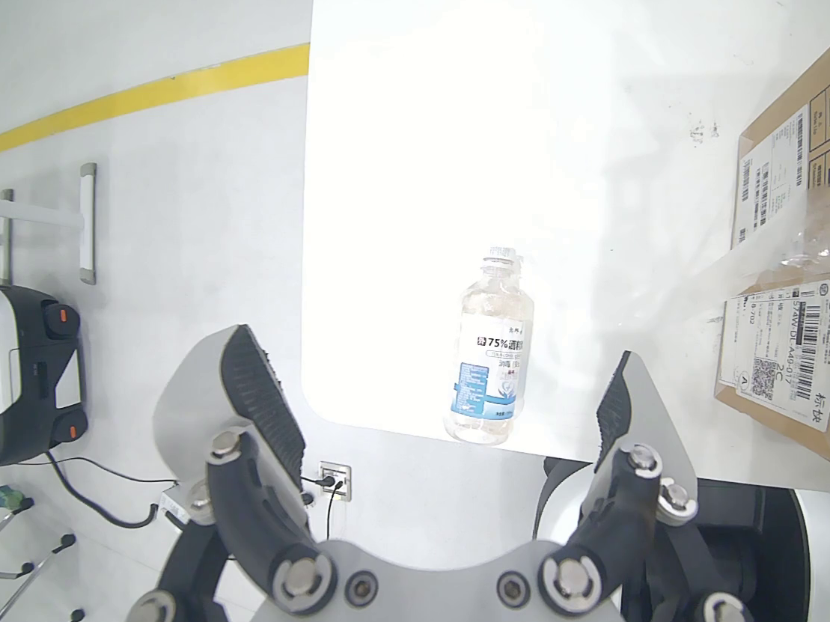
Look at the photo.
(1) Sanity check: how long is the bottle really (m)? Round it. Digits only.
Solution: 0.18
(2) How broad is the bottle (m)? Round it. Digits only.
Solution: 0.07
